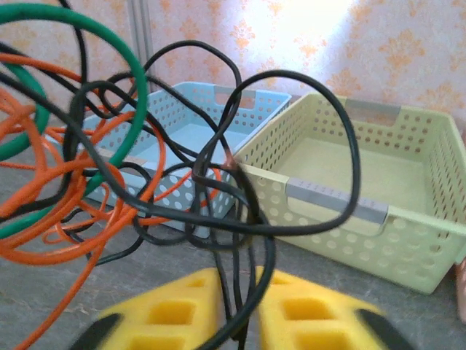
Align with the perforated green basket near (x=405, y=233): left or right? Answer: right
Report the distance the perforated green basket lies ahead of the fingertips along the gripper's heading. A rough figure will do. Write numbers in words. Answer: eleven centimetres
